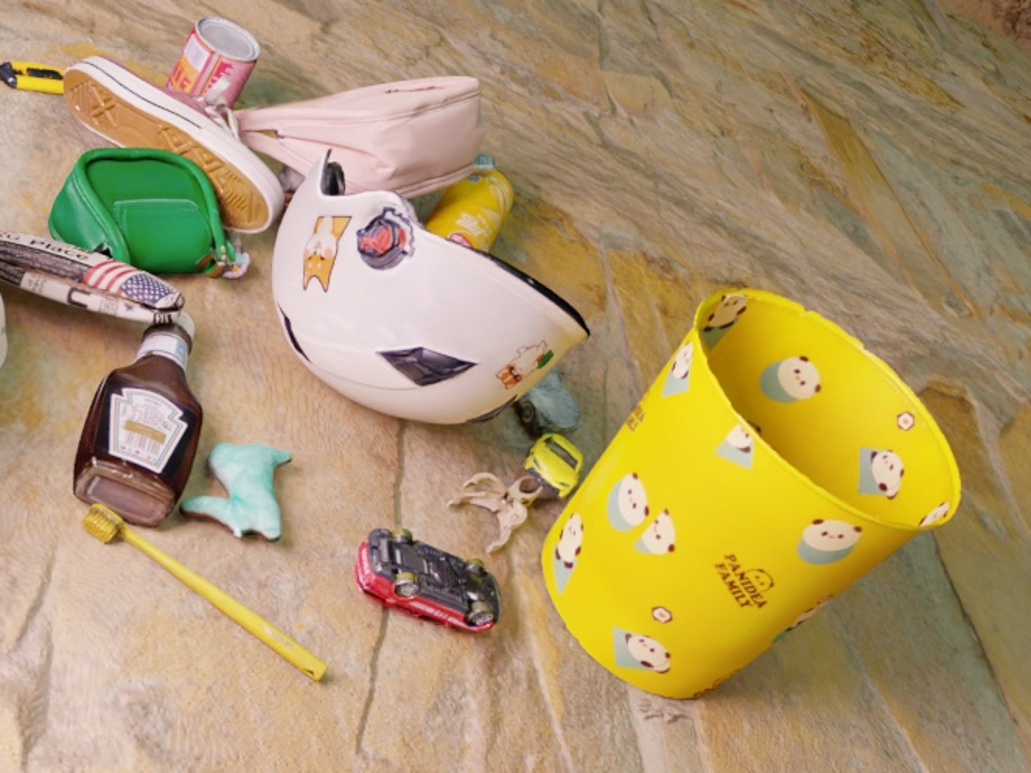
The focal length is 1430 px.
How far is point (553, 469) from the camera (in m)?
1.192
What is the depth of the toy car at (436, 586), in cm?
103.2
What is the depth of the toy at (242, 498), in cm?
101.9
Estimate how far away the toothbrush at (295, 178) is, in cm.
138.8
